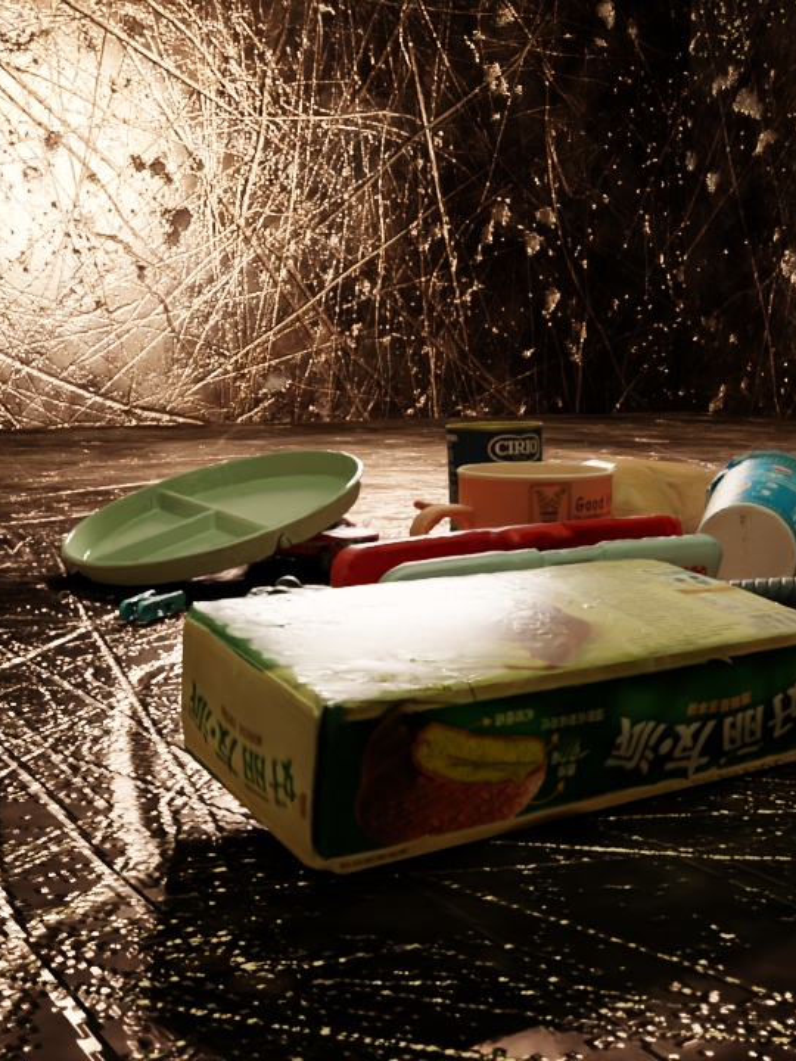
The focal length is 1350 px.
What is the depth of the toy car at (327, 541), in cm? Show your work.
Edges: (276, 553), (378, 532)
Physical size ~ 8.1 cm
Size in the image = sqrt((378 - 276)**2 + (553 - 532)**2) = 104 px
Depth = focal length * physical size / size in the image = 1350 * 8.1 / 104 = 105.1 cm
